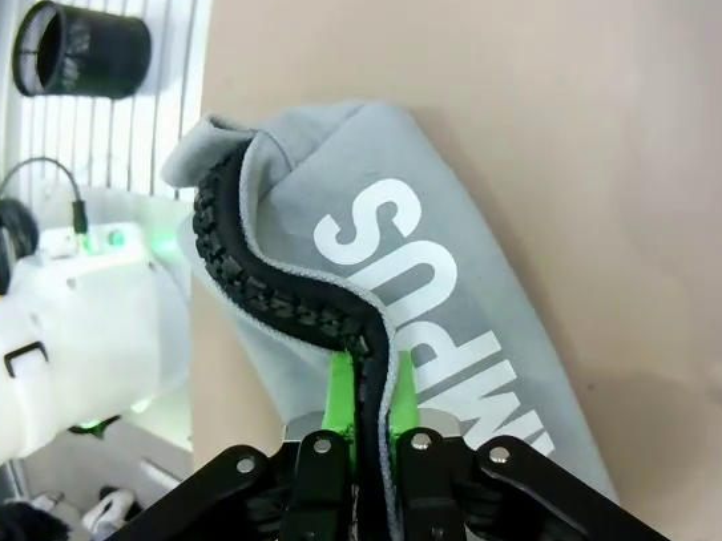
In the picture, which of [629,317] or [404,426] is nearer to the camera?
[404,426]

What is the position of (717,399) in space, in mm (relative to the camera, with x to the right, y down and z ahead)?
(133, 48, 142)

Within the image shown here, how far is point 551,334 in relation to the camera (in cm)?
16.3

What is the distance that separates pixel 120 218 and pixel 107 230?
0.02 metres

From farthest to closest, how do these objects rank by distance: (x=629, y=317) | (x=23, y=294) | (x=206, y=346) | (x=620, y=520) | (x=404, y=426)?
(x=23, y=294), (x=206, y=346), (x=629, y=317), (x=404, y=426), (x=620, y=520)

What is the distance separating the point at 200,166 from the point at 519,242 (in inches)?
4.38

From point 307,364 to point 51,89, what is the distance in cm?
31.1

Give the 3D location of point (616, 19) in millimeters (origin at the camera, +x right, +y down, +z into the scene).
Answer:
(86, -83, 132)

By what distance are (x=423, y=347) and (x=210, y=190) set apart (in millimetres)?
82

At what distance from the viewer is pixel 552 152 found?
151mm

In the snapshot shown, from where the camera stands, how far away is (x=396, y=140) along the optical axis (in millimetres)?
149

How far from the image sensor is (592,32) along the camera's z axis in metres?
0.14

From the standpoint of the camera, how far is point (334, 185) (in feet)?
0.50

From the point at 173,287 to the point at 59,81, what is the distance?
0.625 feet

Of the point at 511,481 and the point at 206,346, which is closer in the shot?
the point at 511,481

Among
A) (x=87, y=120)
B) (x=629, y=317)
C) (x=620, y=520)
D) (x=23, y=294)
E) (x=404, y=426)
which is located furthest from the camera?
(x=87, y=120)

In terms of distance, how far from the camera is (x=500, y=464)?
9.6 centimetres

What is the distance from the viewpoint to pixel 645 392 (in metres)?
0.15

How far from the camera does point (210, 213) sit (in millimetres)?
142

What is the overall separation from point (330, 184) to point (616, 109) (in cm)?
9.8

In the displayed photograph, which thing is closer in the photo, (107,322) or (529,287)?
(529,287)

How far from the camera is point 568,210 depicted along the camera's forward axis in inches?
6.00

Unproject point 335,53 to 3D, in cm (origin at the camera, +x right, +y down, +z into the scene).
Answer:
(-0.9, -8.1, 17.0)
